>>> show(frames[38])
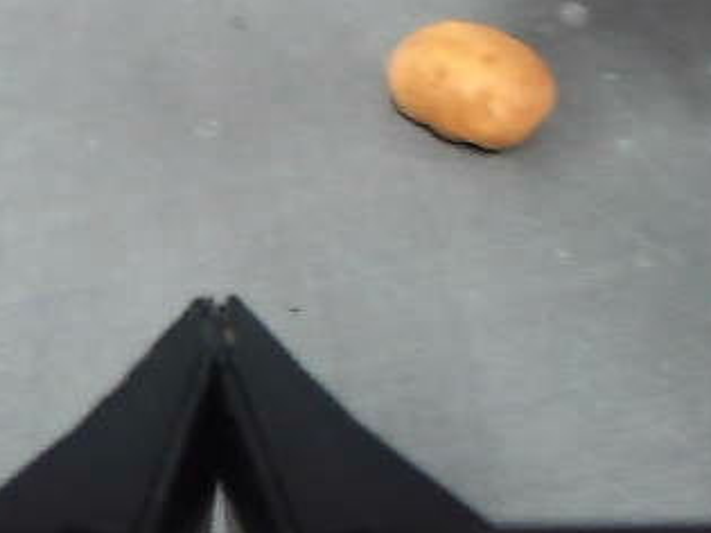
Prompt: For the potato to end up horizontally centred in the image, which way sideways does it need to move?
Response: Left

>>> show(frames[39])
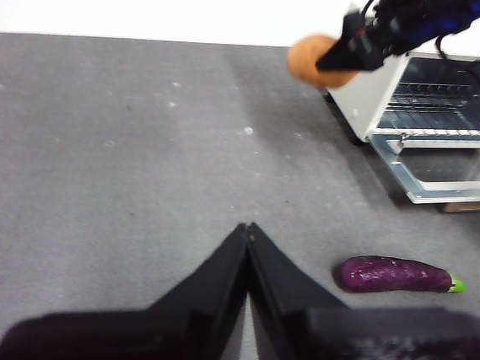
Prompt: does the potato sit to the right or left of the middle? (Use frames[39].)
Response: Right

